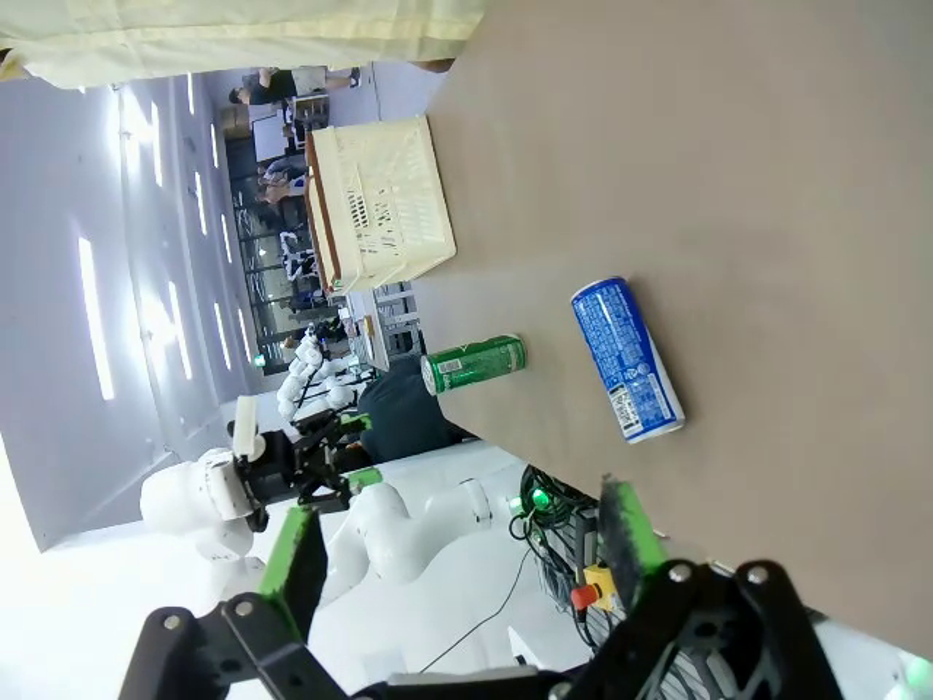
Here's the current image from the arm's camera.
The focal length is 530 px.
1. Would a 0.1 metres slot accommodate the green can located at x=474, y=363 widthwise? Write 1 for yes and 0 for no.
1
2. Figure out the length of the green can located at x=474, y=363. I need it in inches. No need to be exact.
roughly 6 inches
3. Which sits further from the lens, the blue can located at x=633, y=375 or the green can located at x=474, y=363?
the green can
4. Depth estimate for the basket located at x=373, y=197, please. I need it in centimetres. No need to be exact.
roughly 81 centimetres
